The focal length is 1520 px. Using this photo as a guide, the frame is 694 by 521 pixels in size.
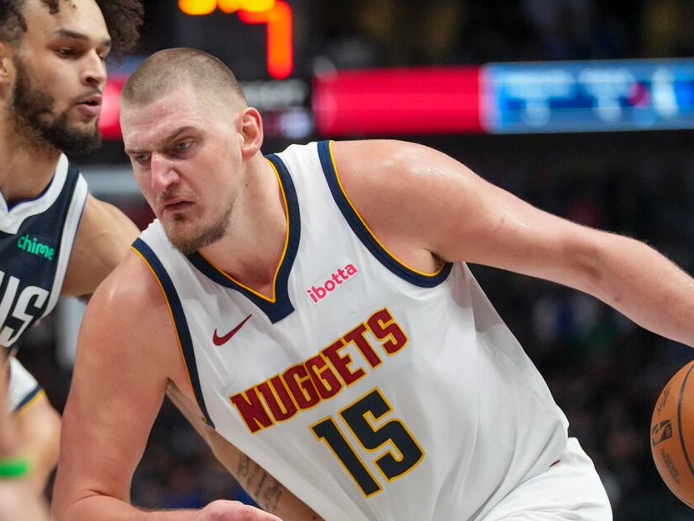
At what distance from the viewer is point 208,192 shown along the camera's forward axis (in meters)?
3.91

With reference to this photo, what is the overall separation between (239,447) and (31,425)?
34.4 inches

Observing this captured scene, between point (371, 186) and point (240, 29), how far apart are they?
7816mm

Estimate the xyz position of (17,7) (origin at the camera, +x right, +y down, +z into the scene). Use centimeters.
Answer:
(-97, -75, 447)

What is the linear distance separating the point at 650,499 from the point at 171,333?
12560 mm

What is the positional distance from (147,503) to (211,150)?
40.8 feet

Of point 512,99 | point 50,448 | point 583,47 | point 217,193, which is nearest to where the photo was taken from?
point 217,193

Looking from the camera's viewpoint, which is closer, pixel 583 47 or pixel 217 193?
pixel 217 193

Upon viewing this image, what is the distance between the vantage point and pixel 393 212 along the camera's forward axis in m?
3.98

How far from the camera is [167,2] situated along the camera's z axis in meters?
11.7

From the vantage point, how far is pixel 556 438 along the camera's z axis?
4201 millimetres

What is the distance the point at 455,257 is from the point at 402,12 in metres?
16.7

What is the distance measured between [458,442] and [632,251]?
67cm

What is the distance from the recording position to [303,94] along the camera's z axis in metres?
11.5

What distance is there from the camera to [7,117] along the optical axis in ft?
14.1

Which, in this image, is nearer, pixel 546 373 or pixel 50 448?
pixel 50 448

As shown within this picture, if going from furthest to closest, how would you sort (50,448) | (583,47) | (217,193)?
(583,47), (50,448), (217,193)

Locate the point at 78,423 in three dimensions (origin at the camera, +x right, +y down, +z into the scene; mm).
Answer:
(-694, 421, 3896)

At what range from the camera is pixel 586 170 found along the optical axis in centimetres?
1988

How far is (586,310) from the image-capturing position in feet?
59.6

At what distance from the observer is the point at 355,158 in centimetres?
409

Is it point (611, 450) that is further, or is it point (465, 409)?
point (611, 450)

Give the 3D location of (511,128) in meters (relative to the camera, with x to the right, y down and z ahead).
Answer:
(1.33, -1.06, 12.48)
